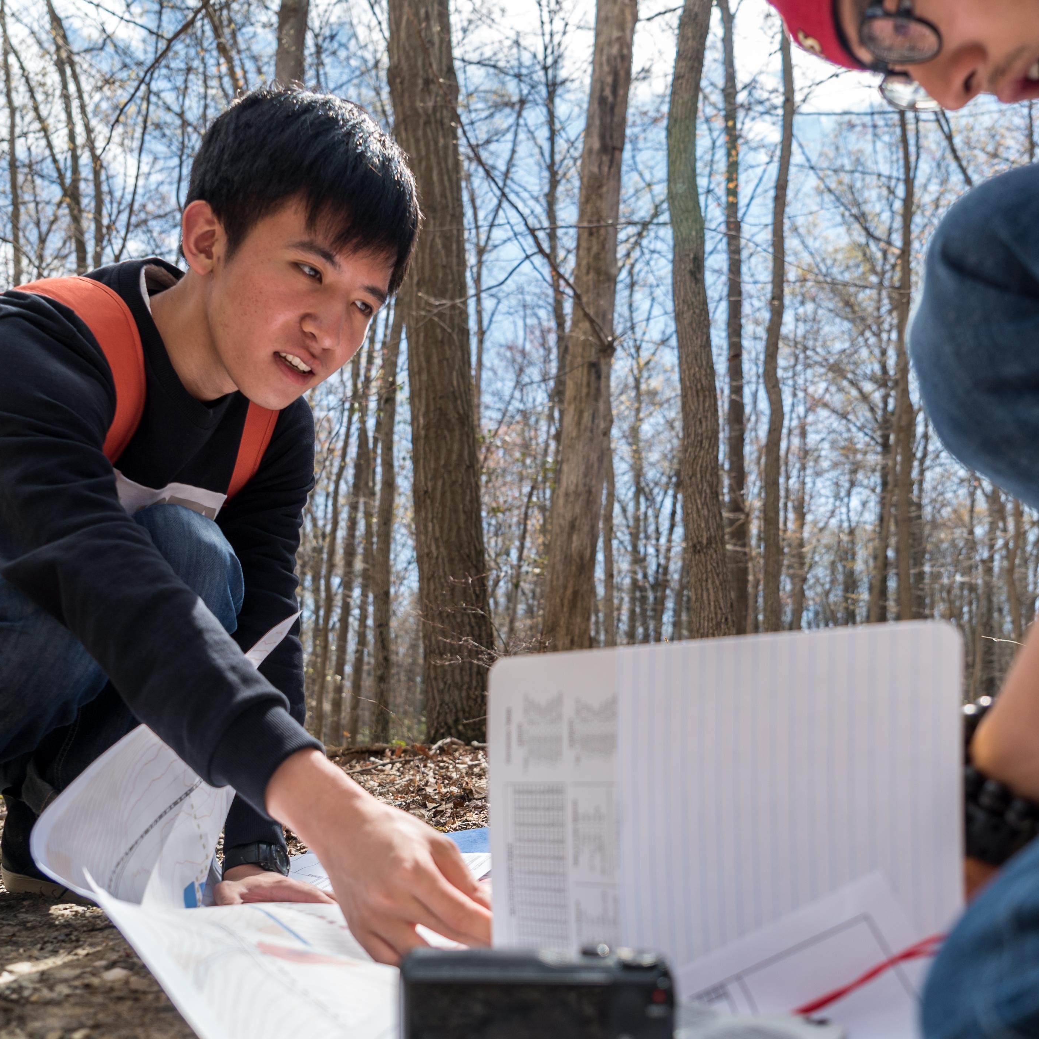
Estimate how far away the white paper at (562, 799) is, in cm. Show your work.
Edge pixels: (553, 653), (555, 948)
Real size: about 21.9 cm
Size in the image = sqrt((555 - 553)^2 + (948 - 653)^2) = 295 px
Focal length: about 970 px
Depth = focal length * real size / size in the image = 970 * 21.9 / 295 = 72.0 cm
